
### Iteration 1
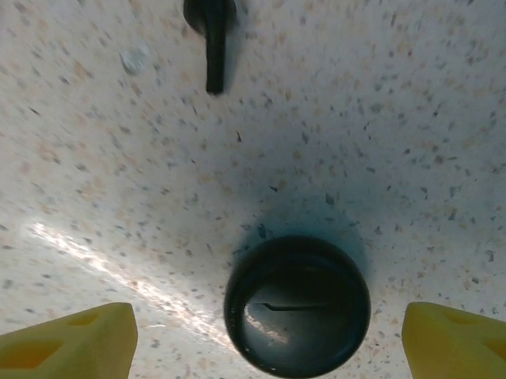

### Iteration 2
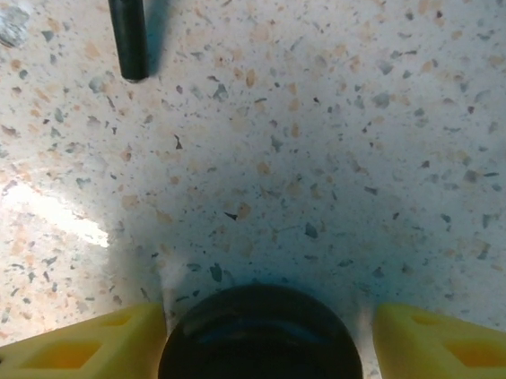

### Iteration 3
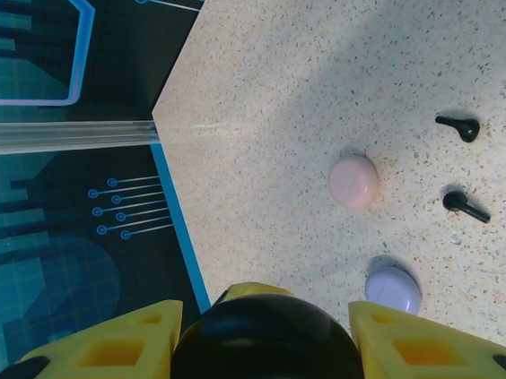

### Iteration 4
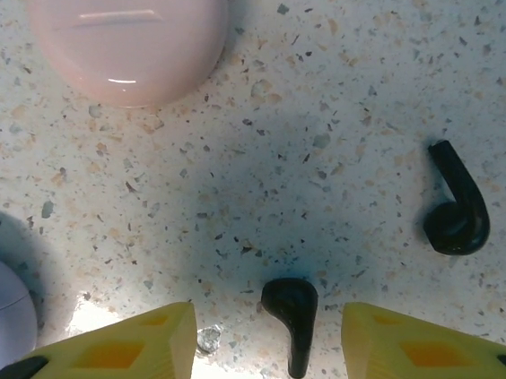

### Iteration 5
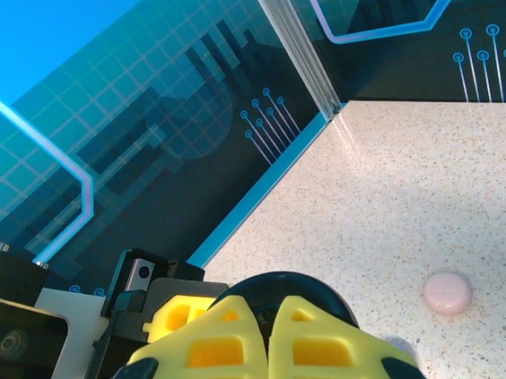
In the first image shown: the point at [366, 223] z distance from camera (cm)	12.5
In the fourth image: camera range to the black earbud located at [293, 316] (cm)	9.8
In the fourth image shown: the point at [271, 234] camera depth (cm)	10.6
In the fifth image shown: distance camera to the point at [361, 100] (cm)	77.9
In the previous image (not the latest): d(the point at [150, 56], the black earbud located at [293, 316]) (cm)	7.8
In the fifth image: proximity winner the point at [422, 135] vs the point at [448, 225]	point at [448, 225]
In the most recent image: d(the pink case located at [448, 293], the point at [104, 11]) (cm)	63.5
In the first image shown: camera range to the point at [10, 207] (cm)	12.7
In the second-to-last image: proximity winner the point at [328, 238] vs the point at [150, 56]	point at [150, 56]
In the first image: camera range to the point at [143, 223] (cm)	12.7
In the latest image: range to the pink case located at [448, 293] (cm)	37.9
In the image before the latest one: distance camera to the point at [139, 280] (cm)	10.9
